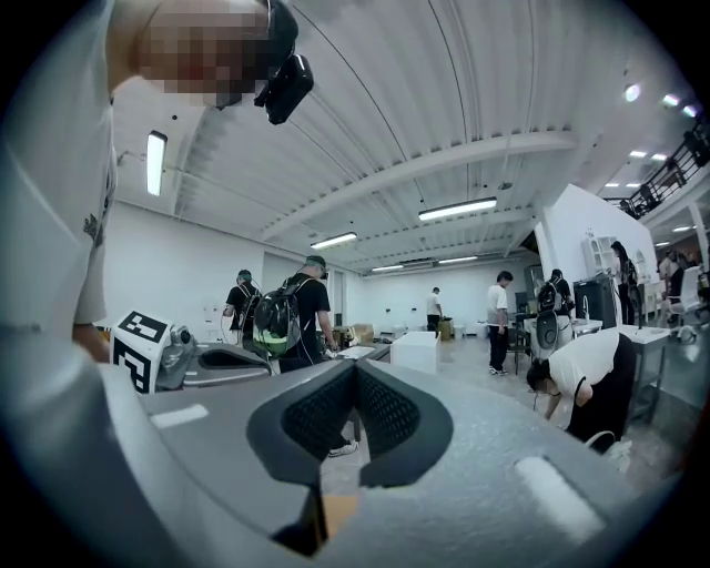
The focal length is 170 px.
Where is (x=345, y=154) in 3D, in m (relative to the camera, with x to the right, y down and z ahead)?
(-0.117, -1.368, 1.630)

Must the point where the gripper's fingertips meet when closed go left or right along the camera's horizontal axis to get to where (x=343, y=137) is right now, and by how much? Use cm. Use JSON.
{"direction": "left", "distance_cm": 12.2}

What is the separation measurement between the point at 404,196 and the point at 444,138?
1096mm

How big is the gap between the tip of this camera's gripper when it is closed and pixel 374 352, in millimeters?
1637

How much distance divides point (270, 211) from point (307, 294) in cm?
228.2

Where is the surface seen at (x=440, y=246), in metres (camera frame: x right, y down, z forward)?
(2.418, -0.843, 4.411)

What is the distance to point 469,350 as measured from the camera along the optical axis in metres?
3.42

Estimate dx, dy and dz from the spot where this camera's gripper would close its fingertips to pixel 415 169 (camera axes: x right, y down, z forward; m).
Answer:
(0.664, -1.239, 1.495)

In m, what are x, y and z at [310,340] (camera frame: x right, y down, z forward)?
(-0.345, 0.478, 1.182)

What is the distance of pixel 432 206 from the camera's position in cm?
258.5

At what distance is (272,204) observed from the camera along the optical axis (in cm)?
248.3

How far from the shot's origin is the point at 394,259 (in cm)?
521.7

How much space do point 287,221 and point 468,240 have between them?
429.7cm

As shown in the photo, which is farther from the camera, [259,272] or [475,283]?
[475,283]

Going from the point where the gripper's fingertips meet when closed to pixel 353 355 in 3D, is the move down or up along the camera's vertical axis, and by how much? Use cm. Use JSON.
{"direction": "down", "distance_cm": 66.7}

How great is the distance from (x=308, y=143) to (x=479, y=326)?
602.5 cm

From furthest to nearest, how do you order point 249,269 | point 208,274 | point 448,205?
point 249,269 → point 208,274 → point 448,205

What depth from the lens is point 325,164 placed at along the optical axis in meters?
1.76

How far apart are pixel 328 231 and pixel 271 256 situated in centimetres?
164.9

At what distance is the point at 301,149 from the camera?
151.7cm

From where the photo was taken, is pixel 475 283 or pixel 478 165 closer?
pixel 478 165

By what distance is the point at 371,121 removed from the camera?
122.7cm

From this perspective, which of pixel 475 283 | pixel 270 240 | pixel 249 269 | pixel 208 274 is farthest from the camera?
pixel 475 283

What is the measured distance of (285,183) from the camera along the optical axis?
2038 millimetres

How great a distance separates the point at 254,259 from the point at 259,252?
0.21 metres

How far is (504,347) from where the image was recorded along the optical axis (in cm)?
197.8

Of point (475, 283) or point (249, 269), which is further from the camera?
point (475, 283)
